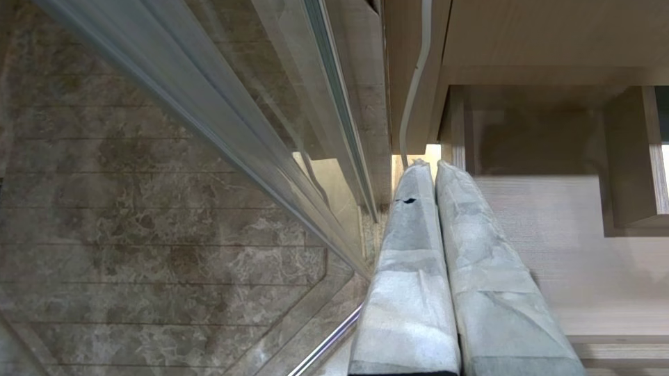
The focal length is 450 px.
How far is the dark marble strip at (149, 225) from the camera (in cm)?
81.2
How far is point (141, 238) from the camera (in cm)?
82.3
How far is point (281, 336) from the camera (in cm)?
79.3
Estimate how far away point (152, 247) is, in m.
0.82
